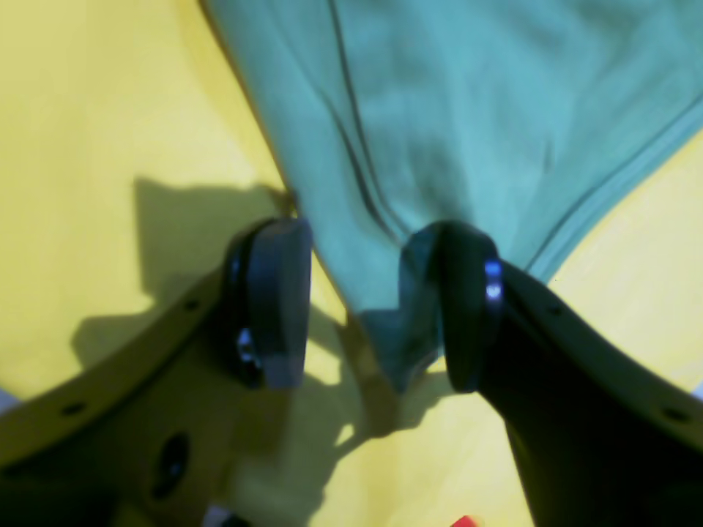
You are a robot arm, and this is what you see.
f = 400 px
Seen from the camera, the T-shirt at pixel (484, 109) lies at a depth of 114 mm.
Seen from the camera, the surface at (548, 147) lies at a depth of 124 mm.
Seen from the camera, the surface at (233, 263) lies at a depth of 83 mm.
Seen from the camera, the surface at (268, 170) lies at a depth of 110 mm.
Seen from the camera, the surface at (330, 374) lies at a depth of 146 mm.
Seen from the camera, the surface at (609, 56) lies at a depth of 129 mm.
